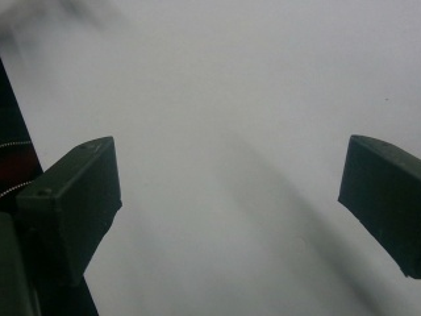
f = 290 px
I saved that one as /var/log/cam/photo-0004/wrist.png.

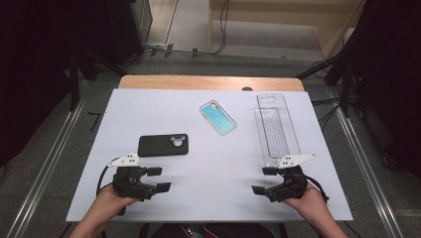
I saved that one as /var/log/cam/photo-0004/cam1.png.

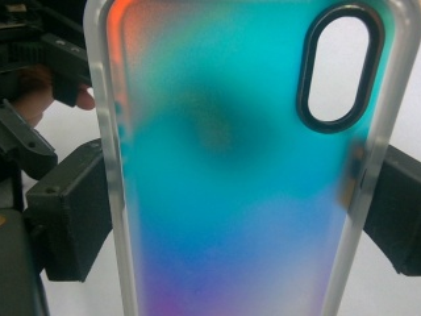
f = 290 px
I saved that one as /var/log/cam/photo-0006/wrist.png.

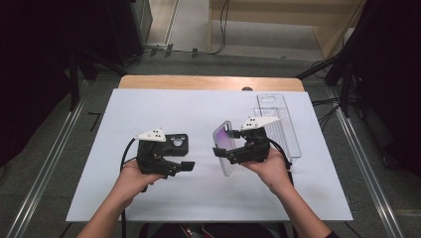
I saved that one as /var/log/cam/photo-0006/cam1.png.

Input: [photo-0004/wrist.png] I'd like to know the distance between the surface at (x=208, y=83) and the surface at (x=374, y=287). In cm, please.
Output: It comes to 14.9 centimeters.
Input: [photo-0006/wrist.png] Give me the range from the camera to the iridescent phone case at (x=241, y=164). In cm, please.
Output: Close to 8.4 centimeters.
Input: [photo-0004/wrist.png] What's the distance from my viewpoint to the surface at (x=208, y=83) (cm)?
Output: 19.7 centimeters from the camera.
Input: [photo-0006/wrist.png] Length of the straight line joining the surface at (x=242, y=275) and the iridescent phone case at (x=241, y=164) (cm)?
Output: roughly 4.3 centimeters
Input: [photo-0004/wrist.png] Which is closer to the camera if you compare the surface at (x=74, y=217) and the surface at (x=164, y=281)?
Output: The surface at (x=74, y=217) is closest.
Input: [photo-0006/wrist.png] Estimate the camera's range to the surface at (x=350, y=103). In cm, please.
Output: Close to 29.2 centimeters.
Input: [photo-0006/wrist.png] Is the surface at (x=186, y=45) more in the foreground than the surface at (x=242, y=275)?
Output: Yes
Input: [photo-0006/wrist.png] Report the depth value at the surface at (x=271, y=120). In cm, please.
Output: 7.8 centimeters from the camera.
